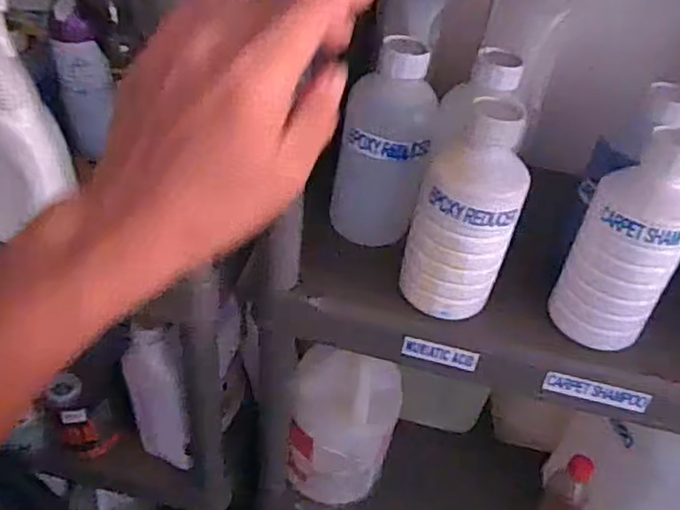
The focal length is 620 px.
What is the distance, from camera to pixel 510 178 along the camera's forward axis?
0.55 meters

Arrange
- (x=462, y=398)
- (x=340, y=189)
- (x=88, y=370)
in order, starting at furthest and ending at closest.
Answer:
(x=462, y=398) > (x=88, y=370) > (x=340, y=189)

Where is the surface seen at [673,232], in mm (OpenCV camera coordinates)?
(291, -20, 539)

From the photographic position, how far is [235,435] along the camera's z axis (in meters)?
0.94

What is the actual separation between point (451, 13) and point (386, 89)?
20.9 cm

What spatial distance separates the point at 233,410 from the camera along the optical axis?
0.94m

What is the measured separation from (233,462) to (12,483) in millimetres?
372

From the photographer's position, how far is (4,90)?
564 mm

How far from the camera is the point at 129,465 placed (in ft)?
3.71

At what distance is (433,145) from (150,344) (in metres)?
0.42

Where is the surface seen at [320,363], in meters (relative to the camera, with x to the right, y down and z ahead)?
(-0.026, 0.143, 0.818)

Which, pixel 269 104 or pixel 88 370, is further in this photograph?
pixel 88 370

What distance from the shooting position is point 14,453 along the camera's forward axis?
3.175ft

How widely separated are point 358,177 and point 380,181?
1.01 inches

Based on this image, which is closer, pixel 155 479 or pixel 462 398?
pixel 462 398

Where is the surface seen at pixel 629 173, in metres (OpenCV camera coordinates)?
(0.263, -0.074, 0.561)

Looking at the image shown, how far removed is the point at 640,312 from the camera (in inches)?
23.68

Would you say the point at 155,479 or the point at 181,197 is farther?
the point at 155,479

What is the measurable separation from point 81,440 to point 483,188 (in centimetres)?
70.1

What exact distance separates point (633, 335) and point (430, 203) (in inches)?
9.76

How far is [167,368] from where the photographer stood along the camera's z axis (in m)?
0.79

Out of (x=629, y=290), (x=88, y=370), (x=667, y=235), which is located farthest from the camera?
(x=88, y=370)

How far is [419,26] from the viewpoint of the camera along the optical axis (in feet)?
2.28
